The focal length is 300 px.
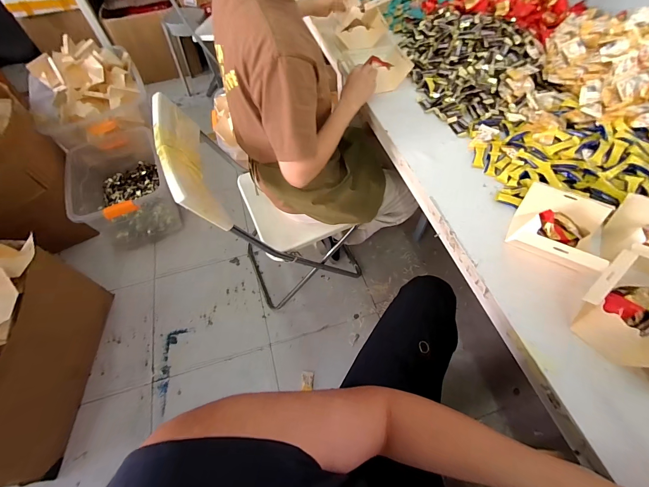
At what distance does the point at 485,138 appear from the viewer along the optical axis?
0.695m

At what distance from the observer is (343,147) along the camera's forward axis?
95.3 centimetres

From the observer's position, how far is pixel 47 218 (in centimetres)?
131.1

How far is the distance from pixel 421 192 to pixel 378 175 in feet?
1.085

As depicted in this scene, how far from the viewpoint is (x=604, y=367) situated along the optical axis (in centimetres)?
44.3

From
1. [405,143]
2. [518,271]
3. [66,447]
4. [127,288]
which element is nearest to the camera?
[518,271]

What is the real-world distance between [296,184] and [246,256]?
0.773 meters

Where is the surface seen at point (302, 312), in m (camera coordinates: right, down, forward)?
(-0.090, 0.283, 1.239)

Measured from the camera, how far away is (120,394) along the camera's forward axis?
1.082 m

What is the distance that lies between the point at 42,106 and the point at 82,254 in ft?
3.227

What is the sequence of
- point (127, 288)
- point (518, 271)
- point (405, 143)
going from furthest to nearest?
point (127, 288)
point (405, 143)
point (518, 271)

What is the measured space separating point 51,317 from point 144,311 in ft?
1.144

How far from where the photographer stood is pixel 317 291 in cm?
127.1

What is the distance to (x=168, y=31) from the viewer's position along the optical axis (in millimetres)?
1867

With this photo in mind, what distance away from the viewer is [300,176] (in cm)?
67.4

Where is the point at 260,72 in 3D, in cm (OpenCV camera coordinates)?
(-11.8, -31.5, 55.8)

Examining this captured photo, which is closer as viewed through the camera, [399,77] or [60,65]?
[399,77]

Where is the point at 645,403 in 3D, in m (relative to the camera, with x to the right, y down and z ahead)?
(0.444, 0.221, 0.418)

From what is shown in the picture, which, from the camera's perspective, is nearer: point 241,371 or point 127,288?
point 241,371

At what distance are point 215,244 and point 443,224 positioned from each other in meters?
1.105

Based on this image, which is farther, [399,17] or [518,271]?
[399,17]

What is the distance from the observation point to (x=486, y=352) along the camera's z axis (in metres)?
1.087

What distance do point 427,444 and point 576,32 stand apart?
101.7 cm
